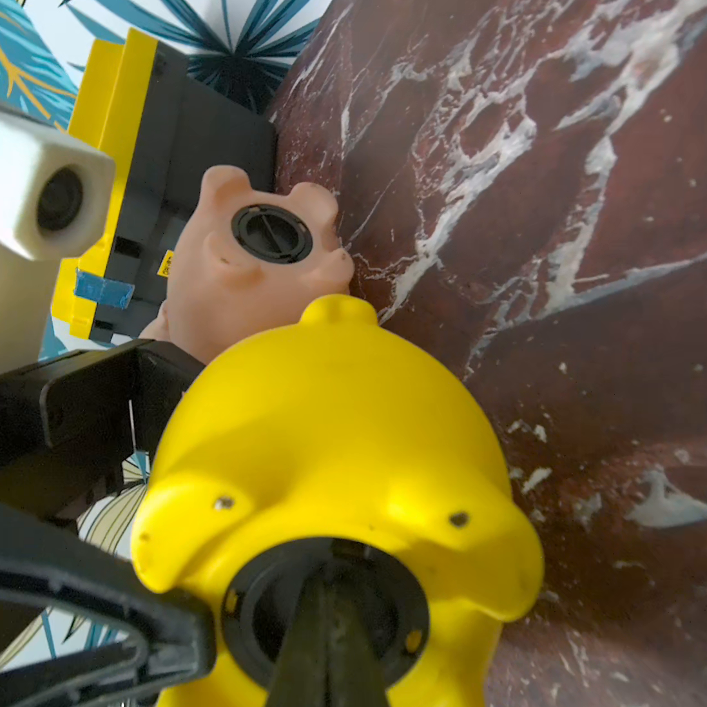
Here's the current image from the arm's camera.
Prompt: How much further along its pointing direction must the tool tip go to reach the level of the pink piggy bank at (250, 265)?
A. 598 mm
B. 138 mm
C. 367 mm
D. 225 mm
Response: B

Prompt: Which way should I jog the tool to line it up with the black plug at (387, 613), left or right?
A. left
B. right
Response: B

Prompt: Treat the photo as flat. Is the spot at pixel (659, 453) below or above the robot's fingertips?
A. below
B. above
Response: B

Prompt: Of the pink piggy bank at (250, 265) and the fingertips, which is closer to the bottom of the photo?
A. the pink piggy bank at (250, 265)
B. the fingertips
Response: B

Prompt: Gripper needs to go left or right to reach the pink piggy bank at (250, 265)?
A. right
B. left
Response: B

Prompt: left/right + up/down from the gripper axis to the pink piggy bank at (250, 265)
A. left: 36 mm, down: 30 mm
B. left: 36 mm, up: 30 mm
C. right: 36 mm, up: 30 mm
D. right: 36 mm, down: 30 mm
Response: B

